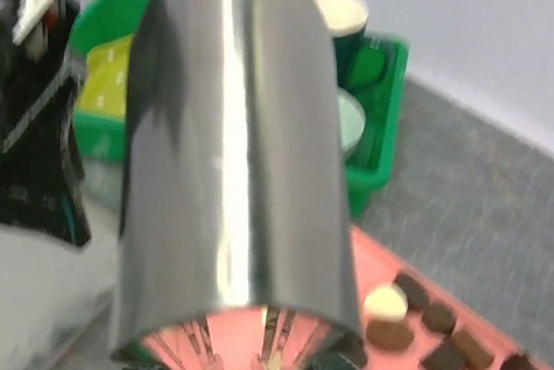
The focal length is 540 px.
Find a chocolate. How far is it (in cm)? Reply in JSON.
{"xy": [478, 359], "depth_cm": 40.1}
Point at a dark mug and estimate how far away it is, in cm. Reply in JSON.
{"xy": [341, 7], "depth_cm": 54.0}
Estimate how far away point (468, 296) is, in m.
0.458
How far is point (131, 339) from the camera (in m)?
0.091
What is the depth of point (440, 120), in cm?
61.3
